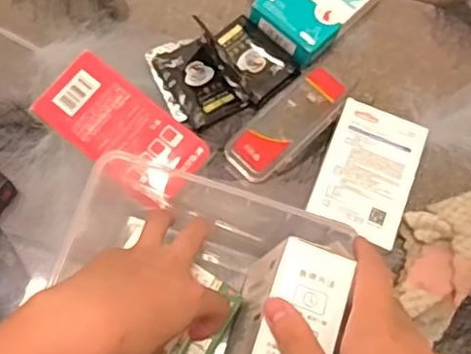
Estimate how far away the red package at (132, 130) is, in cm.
58.1
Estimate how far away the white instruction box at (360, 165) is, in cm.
55.7
